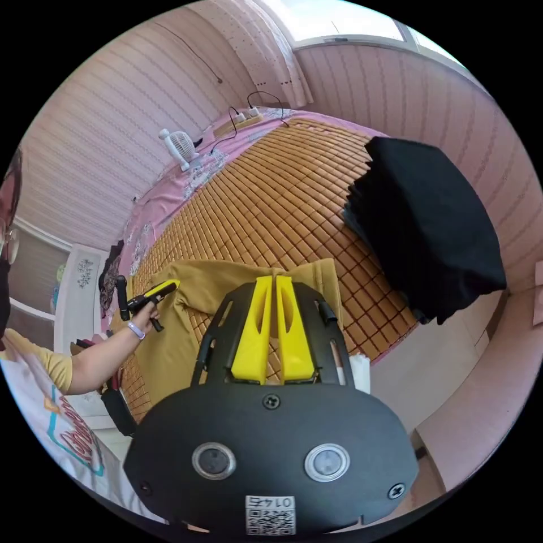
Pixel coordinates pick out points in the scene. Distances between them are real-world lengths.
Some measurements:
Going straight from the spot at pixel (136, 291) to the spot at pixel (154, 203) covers 69.6 centimetres.
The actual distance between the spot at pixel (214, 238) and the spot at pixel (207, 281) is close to 15.0 centimetres.
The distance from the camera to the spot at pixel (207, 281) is 46.1 centimetres.
